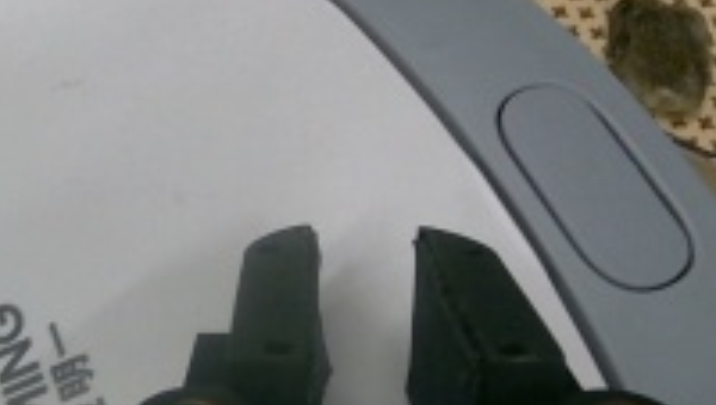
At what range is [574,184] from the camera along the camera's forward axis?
0.434 feet

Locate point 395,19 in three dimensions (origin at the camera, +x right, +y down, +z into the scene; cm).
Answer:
(0.6, -3.3, 14.6)

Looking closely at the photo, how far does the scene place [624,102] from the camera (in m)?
0.146

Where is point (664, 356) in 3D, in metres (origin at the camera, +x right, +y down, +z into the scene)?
(0.045, 0.023, 0.119)

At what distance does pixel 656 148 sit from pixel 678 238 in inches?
0.72

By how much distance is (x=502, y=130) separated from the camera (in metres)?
0.136

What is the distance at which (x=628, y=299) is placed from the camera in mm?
123

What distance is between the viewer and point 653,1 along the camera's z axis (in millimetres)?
340

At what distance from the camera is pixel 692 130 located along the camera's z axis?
0.321 metres

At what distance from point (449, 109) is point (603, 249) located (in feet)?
0.110

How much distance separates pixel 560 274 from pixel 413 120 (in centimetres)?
3.3

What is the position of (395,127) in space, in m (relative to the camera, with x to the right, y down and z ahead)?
(0.005, -0.011, 0.119)

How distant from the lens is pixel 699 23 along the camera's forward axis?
334 millimetres

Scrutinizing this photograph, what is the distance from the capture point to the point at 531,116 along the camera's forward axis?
0.139 meters

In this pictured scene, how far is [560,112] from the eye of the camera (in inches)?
5.53

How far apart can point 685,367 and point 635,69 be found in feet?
0.726

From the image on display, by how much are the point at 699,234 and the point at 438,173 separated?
0.049 meters
